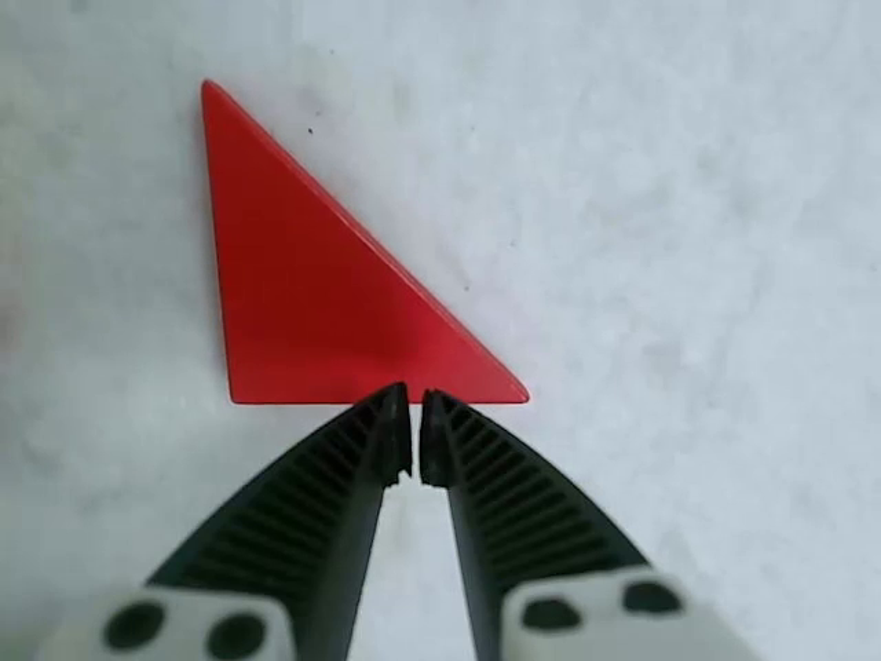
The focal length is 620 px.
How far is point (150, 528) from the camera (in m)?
0.158
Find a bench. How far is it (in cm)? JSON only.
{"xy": [662, 207], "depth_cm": 13.6}
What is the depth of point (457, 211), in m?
0.137
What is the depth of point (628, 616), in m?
0.072
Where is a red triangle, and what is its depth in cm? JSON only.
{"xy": [304, 296], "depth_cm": 13.7}
